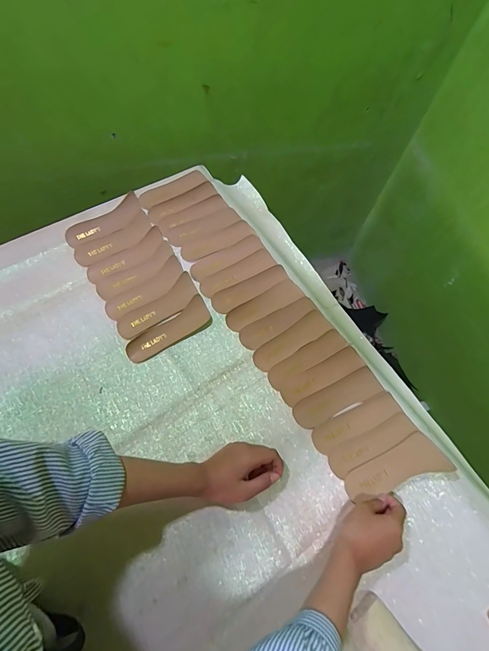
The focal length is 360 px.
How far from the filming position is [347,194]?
1194 mm

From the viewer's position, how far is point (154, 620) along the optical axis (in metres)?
0.474

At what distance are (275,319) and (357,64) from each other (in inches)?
26.17

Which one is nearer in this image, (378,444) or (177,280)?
(378,444)

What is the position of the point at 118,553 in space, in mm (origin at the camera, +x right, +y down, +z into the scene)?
(-158, 283, 490)

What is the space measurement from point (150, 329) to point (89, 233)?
0.764 ft

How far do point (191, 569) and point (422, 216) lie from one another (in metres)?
1.050

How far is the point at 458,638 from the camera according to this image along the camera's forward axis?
1.586 ft

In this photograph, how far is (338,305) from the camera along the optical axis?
0.709 meters

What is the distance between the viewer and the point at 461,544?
20.99 inches

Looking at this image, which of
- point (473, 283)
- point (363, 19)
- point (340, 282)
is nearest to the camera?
point (363, 19)

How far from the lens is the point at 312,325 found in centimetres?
63.2

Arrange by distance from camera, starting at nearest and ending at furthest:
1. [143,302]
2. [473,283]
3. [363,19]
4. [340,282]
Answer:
[143,302]
[363,19]
[473,283]
[340,282]

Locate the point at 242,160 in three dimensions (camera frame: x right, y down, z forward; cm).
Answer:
(-0.4, -47.5, 99.5)

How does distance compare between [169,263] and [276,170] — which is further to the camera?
[276,170]

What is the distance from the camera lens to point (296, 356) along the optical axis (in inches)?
24.19

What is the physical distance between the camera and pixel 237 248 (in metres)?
0.684

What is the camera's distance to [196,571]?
1.638ft

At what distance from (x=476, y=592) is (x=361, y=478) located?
0.189 meters

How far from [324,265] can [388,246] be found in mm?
314

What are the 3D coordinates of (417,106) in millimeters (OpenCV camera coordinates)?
(458, -581, 905)

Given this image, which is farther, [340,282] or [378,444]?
[340,282]

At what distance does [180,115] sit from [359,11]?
44.5 cm
